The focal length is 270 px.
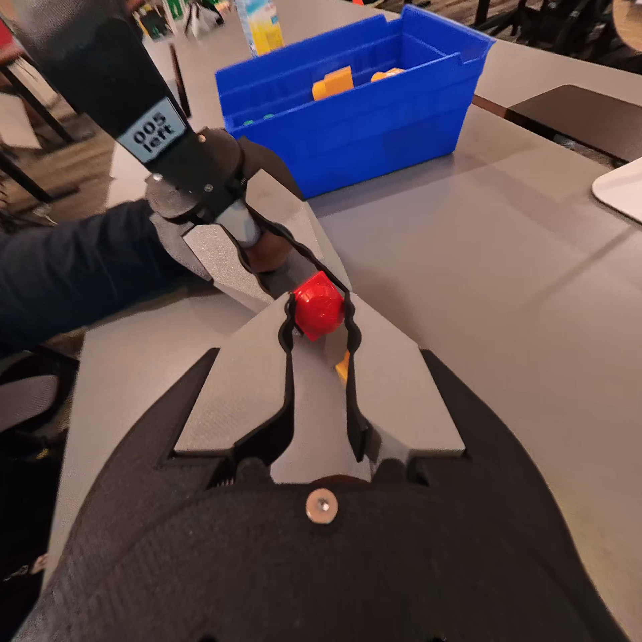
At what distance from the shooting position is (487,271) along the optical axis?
9.54 inches

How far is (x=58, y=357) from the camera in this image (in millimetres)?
801

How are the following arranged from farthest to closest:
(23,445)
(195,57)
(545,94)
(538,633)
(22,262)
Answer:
(195,57) > (23,445) > (545,94) > (22,262) > (538,633)

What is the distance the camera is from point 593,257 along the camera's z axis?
0.749 feet

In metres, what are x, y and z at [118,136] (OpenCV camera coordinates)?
(-0.118, -0.107, 0.157)

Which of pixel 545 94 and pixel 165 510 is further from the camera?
pixel 545 94

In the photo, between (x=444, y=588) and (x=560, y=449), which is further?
(x=560, y=449)

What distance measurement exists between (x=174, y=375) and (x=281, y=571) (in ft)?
0.795

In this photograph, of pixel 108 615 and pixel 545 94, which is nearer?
pixel 108 615

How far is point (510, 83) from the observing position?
0.407 metres

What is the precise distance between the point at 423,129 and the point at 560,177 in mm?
153

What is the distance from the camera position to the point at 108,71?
128 millimetres

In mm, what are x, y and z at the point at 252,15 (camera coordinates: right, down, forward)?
(-149, -670, 591)

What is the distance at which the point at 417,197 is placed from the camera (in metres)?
0.312

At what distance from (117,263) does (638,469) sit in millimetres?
433

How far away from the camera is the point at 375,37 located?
38.2 cm

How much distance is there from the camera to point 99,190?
2253mm

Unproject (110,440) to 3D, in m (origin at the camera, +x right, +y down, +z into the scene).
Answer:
(-0.176, 0.100, 0.225)

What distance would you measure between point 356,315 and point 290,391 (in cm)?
4.8

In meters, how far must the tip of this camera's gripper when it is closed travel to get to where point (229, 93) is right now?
0.419

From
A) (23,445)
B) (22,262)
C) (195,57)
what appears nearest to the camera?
(22,262)

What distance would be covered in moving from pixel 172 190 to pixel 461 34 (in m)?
0.346

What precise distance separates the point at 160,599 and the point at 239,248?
6.32 inches

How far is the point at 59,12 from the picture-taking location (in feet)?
0.355

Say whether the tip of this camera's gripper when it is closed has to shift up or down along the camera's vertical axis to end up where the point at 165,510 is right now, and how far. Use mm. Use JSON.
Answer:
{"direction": "down", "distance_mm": 51}

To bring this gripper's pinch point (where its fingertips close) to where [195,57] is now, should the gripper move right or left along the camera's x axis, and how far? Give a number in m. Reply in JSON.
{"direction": "left", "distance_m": 0.408}

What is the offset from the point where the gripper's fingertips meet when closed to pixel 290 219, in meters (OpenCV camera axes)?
(-0.019, -0.049, 0.017)
